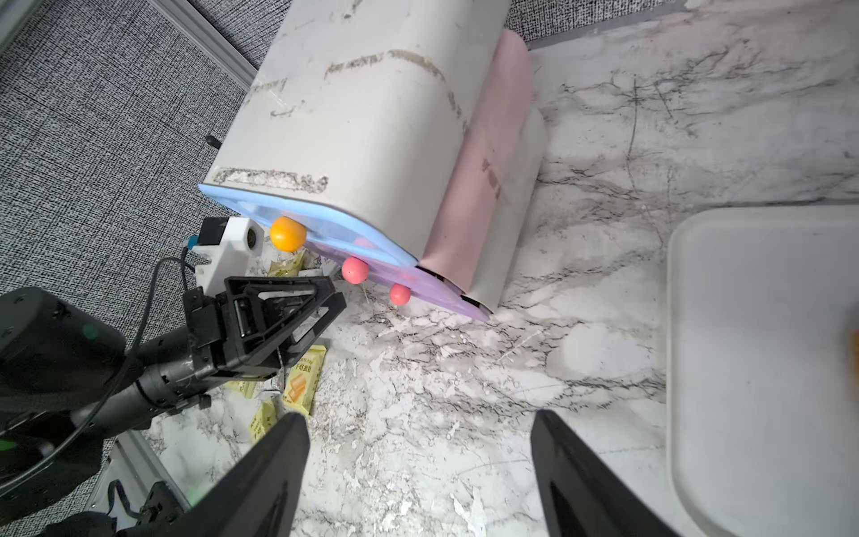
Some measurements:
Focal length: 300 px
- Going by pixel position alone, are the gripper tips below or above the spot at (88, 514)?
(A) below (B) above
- (B)
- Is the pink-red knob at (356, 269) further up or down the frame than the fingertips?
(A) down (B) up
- (B)
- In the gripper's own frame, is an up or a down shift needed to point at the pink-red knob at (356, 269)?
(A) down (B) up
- (A)
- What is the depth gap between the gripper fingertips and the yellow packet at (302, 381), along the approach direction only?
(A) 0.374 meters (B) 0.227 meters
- (B)
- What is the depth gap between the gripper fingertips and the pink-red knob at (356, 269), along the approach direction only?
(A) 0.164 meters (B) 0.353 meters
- (A)
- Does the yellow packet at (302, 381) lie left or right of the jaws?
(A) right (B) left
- (B)
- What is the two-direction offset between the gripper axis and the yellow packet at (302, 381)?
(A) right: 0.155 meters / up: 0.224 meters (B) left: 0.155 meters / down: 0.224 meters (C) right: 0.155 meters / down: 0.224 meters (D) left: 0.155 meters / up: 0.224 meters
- (B)
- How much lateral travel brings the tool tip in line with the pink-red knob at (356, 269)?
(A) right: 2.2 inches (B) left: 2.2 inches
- (B)
